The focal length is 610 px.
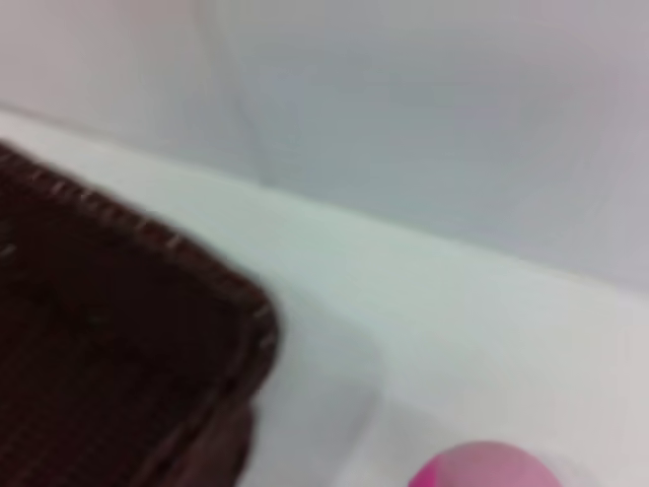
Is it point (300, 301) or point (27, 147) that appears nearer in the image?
point (300, 301)

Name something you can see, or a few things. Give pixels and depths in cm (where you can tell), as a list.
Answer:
- peach [487, 470]
- basket [123, 346]: 42.5 cm

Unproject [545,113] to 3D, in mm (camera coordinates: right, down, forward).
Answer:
(109, -67, 317)

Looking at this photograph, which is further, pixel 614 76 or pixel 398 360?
pixel 398 360

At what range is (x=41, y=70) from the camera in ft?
1.77

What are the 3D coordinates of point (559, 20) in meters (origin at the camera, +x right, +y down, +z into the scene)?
(0.100, -0.099, 0.274)

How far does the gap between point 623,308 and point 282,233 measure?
247mm

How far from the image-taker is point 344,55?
0.35 meters

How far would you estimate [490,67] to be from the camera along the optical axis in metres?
0.31

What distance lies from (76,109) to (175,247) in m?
0.32

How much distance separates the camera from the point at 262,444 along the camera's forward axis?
390 millimetres

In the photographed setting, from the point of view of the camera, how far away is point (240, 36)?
0.38 m

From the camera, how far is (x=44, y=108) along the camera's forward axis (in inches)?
23.32

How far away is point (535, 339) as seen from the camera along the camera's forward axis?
1.306ft

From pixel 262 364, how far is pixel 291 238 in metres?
0.22

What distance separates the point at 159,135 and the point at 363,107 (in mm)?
223

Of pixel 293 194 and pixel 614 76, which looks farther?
pixel 293 194

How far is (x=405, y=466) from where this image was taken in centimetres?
36.7
